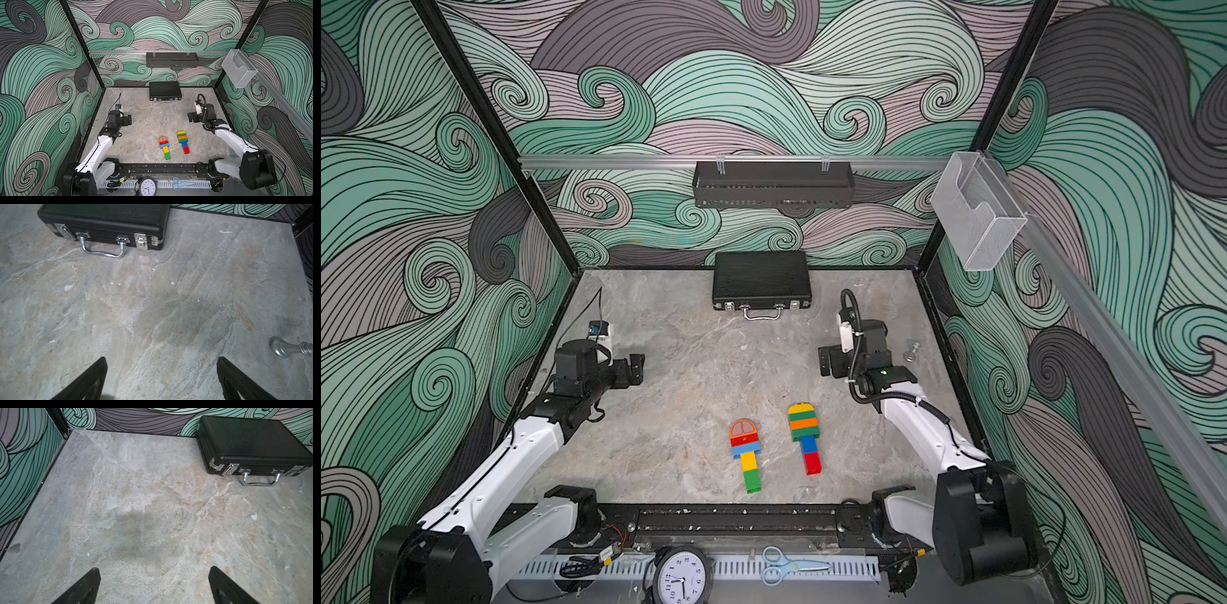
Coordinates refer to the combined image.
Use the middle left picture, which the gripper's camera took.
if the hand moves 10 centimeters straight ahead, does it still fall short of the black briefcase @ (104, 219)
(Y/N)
Y.
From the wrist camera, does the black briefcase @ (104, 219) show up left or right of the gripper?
Left.
